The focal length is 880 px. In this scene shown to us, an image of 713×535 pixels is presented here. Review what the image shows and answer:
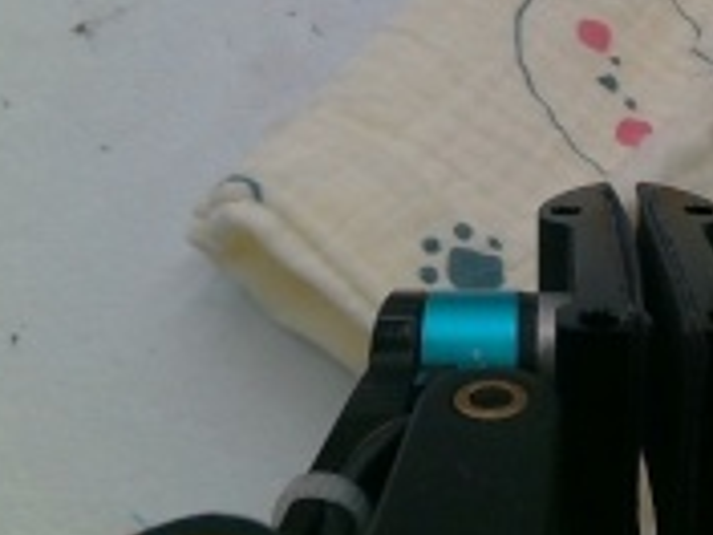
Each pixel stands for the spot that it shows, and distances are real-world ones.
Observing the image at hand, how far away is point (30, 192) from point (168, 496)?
0.081 meters

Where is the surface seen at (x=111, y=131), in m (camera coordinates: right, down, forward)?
(-0.053, -0.031, 0.211)

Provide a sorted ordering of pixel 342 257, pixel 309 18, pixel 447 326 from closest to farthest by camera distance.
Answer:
pixel 447 326 < pixel 342 257 < pixel 309 18

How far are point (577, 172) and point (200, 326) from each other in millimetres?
78

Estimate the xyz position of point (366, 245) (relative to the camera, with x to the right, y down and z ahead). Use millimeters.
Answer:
(2, -4, 163)

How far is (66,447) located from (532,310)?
0.356 ft

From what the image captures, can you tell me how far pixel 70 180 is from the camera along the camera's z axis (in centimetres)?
20.5

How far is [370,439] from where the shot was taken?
0.077 metres

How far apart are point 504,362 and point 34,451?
111 millimetres

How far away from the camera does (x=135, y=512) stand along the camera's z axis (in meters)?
0.158

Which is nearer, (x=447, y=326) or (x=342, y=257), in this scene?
(x=447, y=326)

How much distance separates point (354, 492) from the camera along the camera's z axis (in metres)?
0.071

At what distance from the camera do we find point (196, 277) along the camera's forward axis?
0.183 m

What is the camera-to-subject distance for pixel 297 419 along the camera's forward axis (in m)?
0.160

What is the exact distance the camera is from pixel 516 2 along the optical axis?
19.5 cm

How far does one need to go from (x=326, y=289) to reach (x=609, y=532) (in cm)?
8.5

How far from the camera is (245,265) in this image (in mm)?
170

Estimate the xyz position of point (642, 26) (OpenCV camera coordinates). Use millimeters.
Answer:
(63, -54, 187)

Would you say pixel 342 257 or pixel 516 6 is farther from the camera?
pixel 516 6

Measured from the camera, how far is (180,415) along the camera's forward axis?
166 millimetres

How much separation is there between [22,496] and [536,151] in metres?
0.110

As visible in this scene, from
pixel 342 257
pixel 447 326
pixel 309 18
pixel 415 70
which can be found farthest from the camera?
pixel 309 18
